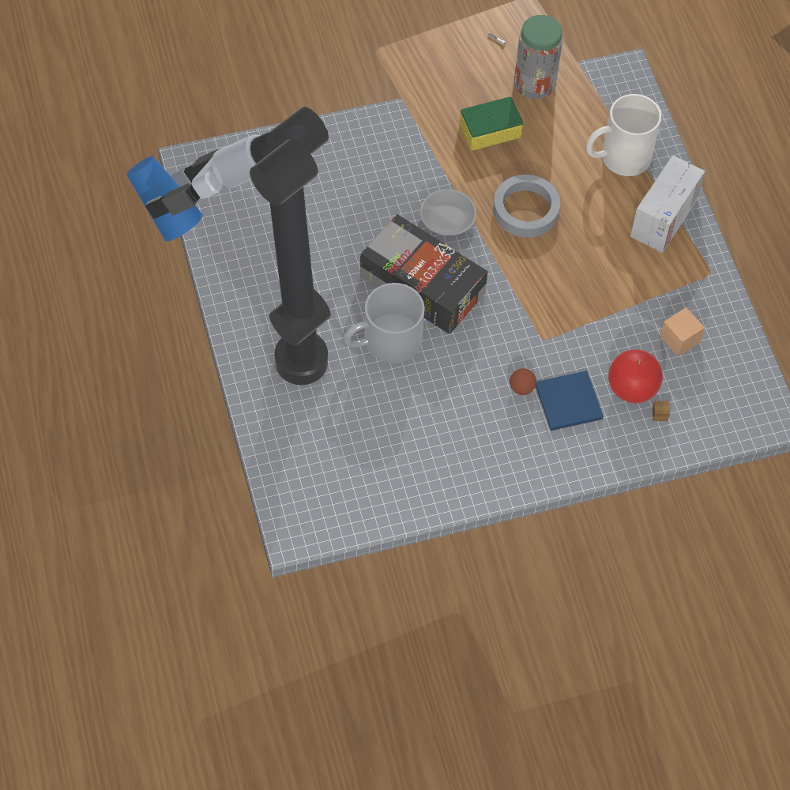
Along the camera's viewing axis, the mug @ x=629, y=135 is three hundred two centimetres out.
The distance from the camera to the tile @ x=569, y=400 comes out to two hundred ninety centimetres.
The distance from the camera to the bowl @ x=448, y=212 is three hundred seven centimetres.
As for pixel x=347, y=93 and pixel x=416, y=205, the farther away is pixel x=347, y=93.
The depth of pixel x=640, y=149 is three hundred five centimetres.
